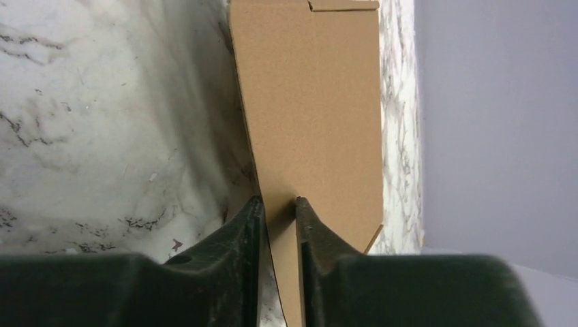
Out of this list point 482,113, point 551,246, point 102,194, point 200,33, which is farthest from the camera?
point 551,246

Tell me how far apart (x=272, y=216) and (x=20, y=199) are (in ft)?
0.295

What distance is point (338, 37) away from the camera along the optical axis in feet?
0.516

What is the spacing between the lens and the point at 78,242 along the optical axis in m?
0.112

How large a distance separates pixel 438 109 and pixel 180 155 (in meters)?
0.561

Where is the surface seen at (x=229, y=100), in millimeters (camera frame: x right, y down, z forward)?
(-35, -37, 167)

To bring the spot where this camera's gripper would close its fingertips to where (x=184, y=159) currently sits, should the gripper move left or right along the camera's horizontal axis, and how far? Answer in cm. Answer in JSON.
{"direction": "left", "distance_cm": 4.8}

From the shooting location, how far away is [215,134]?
16.1cm

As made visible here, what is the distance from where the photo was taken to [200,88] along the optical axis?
0.494ft

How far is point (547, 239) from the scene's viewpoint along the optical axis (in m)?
0.618

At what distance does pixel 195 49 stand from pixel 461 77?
20.55 inches

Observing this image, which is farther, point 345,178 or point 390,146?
point 390,146

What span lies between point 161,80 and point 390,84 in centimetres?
34.2

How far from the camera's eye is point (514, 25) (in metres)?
0.440

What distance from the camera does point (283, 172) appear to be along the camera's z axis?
5.27 inches

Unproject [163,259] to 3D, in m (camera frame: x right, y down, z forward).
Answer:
(-0.062, 0.046, 0.143)

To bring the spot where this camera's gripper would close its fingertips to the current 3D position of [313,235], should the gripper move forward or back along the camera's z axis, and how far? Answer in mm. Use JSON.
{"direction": "back", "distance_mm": 57}

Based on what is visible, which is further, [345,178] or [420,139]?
[420,139]

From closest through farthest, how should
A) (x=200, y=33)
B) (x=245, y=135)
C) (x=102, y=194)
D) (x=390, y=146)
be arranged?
(x=102, y=194) → (x=200, y=33) → (x=245, y=135) → (x=390, y=146)

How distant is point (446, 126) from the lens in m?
0.587

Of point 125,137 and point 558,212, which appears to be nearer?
point 125,137

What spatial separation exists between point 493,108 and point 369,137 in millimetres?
453

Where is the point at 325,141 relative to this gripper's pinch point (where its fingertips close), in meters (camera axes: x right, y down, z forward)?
(0.024, -0.032, 0.010)

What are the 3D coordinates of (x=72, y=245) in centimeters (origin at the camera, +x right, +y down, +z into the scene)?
(-8.2, 3.0, 11.0)

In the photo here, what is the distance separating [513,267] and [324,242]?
835mm

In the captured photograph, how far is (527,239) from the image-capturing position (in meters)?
0.644

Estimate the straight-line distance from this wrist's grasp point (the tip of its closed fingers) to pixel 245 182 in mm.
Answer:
44
